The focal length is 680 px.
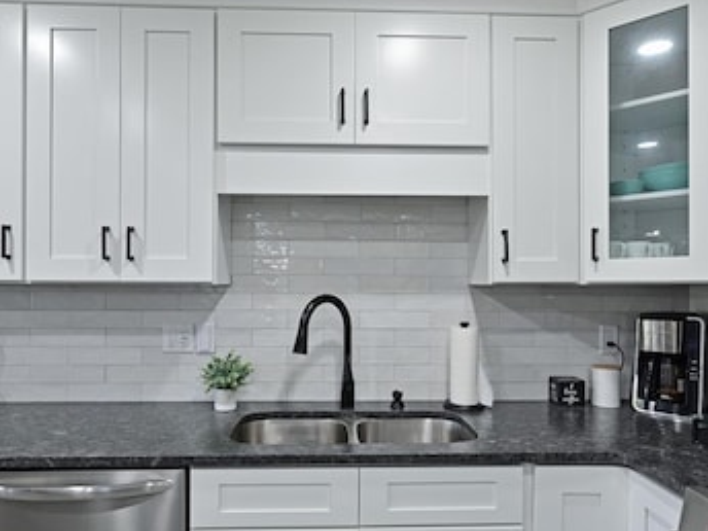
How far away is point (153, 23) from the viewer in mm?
2229

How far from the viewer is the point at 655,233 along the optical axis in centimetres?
210

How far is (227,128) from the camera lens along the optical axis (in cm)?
224

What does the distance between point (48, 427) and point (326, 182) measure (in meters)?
1.17

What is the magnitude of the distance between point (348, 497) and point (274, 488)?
7.9 inches

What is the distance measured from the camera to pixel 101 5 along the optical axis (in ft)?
7.30

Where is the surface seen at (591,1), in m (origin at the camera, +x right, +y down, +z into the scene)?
(0.79, -0.88, 2.27)

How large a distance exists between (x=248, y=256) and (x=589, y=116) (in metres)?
1.30

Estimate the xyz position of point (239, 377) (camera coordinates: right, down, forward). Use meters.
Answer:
(-0.40, 0.40, 2.37)

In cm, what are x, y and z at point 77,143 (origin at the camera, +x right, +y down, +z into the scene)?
(-90, -40, 221)

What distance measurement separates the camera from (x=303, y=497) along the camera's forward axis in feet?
5.90

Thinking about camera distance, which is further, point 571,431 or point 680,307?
point 680,307

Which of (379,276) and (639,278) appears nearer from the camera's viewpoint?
(639,278)

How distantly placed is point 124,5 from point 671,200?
6.05 ft

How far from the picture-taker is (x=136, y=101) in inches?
87.6

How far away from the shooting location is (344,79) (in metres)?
2.26

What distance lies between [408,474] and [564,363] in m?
1.03

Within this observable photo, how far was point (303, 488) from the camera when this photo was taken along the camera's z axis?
5.91ft

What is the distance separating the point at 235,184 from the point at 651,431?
1534 millimetres

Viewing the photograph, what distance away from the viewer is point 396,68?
2.27 metres

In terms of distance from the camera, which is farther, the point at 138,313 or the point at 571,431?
the point at 138,313
